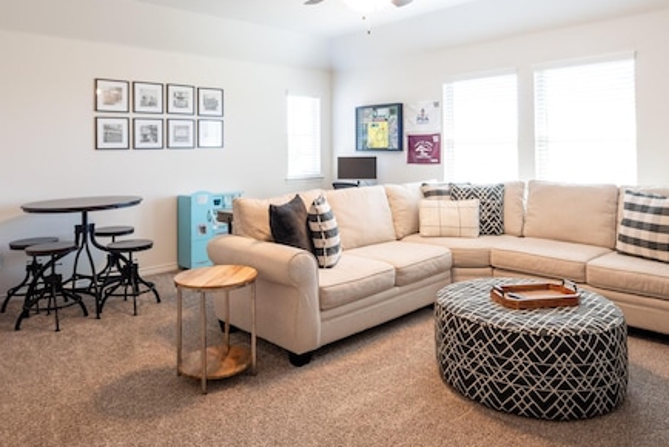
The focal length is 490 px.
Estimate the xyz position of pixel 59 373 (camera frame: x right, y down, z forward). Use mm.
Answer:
(-1623, 885, 2911)

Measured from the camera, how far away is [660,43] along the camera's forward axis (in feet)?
13.7

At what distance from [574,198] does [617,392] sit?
218 centimetres

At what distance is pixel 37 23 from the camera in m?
4.34

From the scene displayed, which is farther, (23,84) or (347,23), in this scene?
(347,23)

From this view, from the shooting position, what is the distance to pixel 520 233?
4473 mm

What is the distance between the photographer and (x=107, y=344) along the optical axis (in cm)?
337

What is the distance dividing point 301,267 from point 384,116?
393cm

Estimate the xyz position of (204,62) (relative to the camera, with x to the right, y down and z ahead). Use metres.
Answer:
(-1.48, -1.83, 5.60)

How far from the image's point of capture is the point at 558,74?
483 cm

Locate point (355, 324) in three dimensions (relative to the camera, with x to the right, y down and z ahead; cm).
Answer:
(14, 66, 325)

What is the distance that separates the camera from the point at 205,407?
250 centimetres

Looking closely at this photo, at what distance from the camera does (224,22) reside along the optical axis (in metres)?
5.40

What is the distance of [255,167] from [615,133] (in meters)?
3.94

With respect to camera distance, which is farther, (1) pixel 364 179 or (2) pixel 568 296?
(1) pixel 364 179

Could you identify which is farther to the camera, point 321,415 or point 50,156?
point 50,156

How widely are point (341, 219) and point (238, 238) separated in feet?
3.27

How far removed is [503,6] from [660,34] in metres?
1.41

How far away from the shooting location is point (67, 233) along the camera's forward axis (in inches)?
187

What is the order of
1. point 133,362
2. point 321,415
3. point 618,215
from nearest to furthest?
point 321,415 → point 133,362 → point 618,215

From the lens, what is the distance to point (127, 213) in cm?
512

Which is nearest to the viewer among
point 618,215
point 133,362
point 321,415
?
point 321,415

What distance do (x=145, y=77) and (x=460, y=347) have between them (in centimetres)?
427
